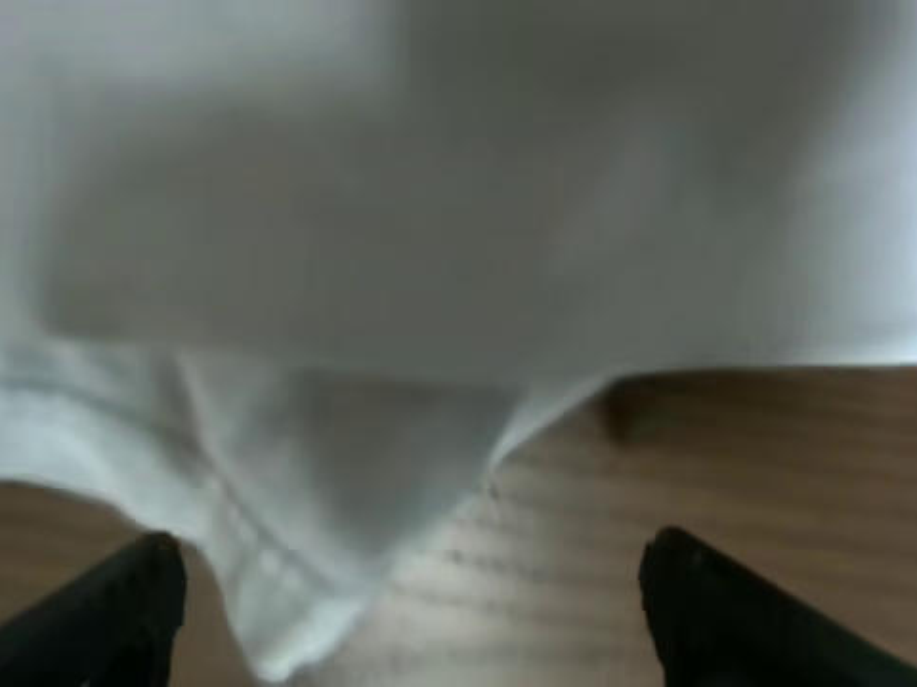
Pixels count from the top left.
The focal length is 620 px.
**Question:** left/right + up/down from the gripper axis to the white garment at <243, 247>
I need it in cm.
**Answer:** It's 2.6 centimeters left and 4.3 centimeters up in the gripper's frame.

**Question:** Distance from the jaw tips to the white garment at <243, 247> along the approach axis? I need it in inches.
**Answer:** 1.0 inches from the fingertips.

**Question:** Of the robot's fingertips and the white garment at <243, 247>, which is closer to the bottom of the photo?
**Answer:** The robot's fingertips are nearer the bottom of the photo than the white garment at <243, 247>.

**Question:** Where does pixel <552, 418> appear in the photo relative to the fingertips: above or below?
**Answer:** Pixel <552, 418> appears above the fingertips in the photo.

